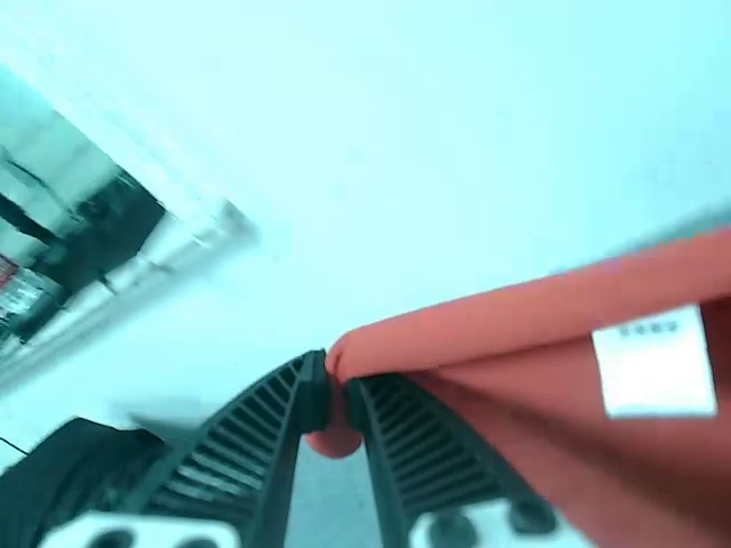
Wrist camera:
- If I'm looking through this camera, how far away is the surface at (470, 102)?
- 0.467 meters
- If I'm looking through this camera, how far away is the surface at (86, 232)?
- 0.656 meters
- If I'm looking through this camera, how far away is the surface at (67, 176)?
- 0.644 meters
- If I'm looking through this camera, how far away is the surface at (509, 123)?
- 0.478 meters
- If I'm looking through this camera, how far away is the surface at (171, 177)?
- 0.552 meters
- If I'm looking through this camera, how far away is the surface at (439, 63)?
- 0.447 meters
